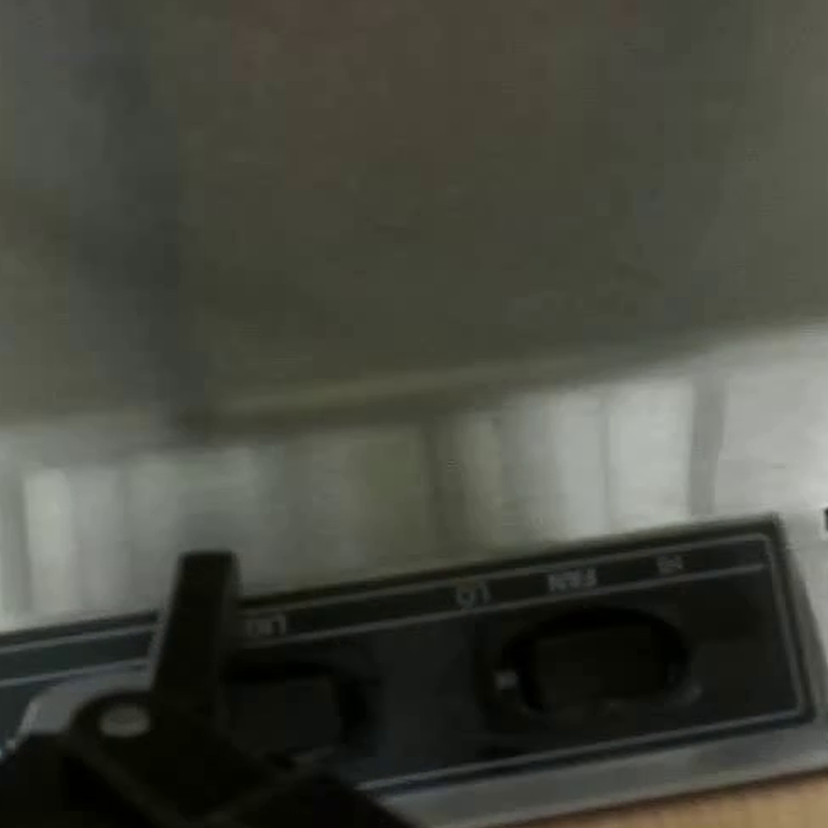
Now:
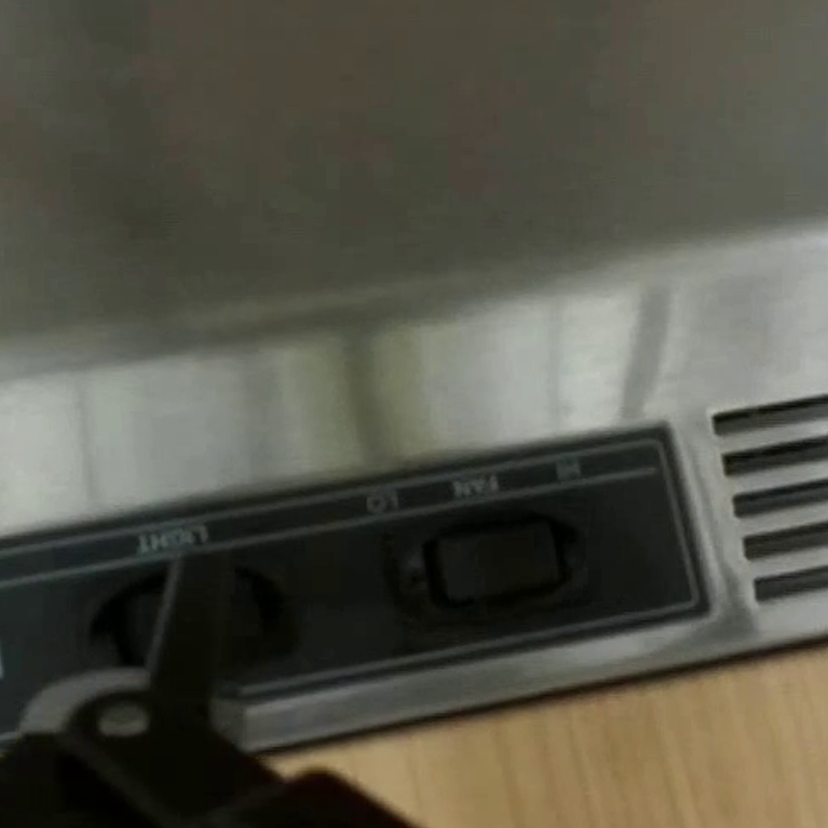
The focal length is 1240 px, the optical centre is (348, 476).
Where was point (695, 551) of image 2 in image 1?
[802, 655]
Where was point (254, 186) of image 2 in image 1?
[355, 272]
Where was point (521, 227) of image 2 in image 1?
[632, 309]
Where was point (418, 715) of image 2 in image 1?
[503, 823]
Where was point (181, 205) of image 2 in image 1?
[276, 290]
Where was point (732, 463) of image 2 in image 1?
out of view
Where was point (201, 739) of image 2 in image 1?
on the gripper
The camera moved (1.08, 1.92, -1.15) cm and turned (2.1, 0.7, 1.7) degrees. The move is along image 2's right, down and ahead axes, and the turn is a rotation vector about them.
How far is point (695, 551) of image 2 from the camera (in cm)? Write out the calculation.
Match in image 1: (802, 655)
Lens distortion: small
Corrected for the turn = (802, 655) rotated by (-2.1, -0.7, -1.7) degrees = (793, 687)
Shift in y = 687 - 551 = 136 px
Pixels from centre = 687 - 476 = 211 px
Depth = (focal length × move down - pixels from centre × move ahead) / shift = (1240 × 1.92 - 211 × (-1.15)) / 136 = (2380.8 - (-242.65)) / 136 = 2623.45 / 136 = 19.3 cm
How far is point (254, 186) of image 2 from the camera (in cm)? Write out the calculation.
Match in image 1: (355, 272)
Lens distortion: small
Corrected for the turn = (355, 272) rotated by (-2.1, -0.7, -1.7) degrees = (335, 319)
Shift in y = 319 - 186 = 133 px
Pixels from centre = 319 - 476 = -157 px
Depth = (focal length × move down - pixels from centre × move ahead) / shift = (1240 × 1.92 - (-157) × (-1.15)) / 133 = (2380.8 - 180.55) / 133 = 2200.25 / 133 = 16.5 cm
